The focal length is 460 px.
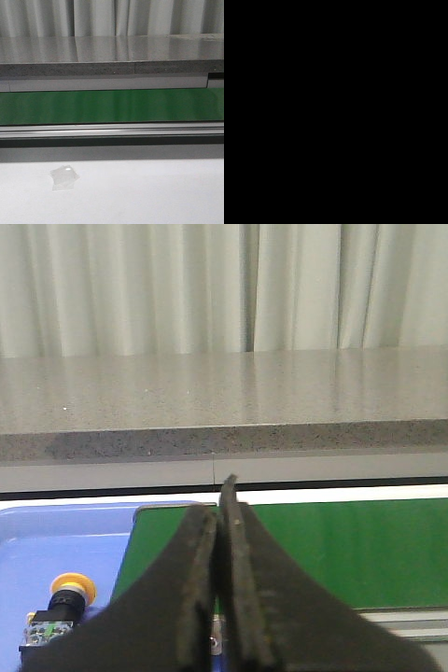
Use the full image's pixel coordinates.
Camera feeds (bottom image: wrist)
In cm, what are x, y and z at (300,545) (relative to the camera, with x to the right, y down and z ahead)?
(6.3, 7.9, 38.0)

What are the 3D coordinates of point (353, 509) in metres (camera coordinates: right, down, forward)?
(0.120, 0.057, 0.433)

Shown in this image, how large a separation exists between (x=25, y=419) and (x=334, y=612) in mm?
655

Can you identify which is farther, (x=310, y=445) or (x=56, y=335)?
(x=56, y=335)

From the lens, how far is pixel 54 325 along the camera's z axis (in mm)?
1157

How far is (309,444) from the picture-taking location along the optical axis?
611mm

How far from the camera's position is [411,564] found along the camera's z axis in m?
0.352

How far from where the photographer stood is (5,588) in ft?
1.455

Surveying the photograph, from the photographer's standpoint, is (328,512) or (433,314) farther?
(433,314)

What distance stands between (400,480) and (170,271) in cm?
76.6

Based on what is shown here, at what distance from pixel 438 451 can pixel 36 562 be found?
518mm

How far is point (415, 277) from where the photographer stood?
1104mm

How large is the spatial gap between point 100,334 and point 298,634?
1.187m

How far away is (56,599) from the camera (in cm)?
38.2

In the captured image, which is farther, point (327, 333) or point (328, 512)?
point (327, 333)

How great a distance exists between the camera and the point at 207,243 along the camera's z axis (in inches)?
42.38

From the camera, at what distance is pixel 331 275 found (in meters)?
1.100

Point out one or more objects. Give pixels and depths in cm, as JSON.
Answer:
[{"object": "green conveyor belt", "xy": [366, 551], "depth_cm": 37.0}, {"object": "button", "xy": [65, 594], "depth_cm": 38.7}]
